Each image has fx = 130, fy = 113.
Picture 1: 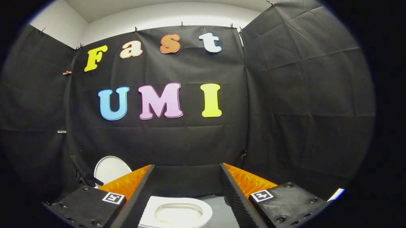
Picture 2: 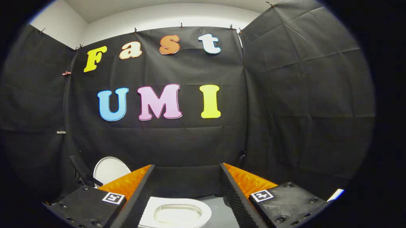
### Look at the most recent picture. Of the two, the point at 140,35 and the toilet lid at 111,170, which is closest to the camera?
The toilet lid at 111,170 is nearer the lens.

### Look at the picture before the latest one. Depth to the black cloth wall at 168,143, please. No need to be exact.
Roughly 101 centimeters from the viewpoint.

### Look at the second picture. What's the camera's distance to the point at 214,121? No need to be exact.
Roughly 106 centimeters from the viewpoint.

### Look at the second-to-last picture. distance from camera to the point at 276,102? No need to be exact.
Roughly 82 centimeters from the viewpoint.

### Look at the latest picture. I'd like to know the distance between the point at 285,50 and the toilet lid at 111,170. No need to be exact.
I get 131 centimeters.

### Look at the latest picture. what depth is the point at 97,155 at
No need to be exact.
Approximately 90 centimeters.

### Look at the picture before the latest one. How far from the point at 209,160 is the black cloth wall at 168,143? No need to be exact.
approx 40 centimeters

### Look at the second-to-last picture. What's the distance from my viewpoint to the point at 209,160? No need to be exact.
The depth is 107 centimeters.

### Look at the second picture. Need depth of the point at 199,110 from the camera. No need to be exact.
Approximately 104 centimeters.

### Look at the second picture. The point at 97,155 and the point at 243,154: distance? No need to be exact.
Just about 145 centimeters.

